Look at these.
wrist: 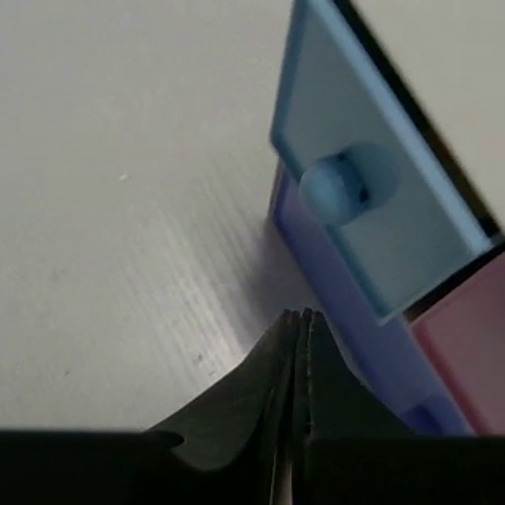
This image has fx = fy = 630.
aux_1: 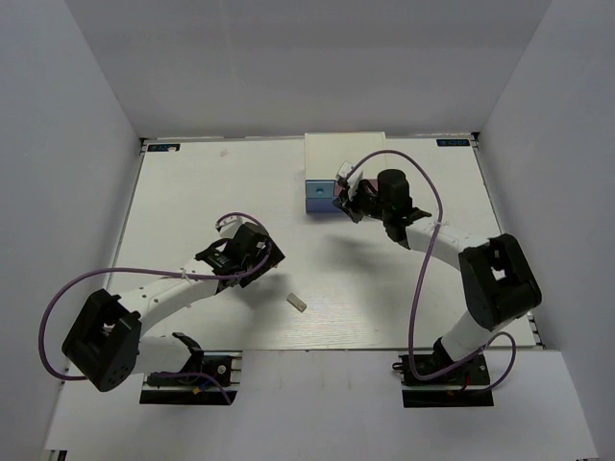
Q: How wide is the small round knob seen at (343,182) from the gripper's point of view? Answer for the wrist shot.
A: About 1.6 centimetres.
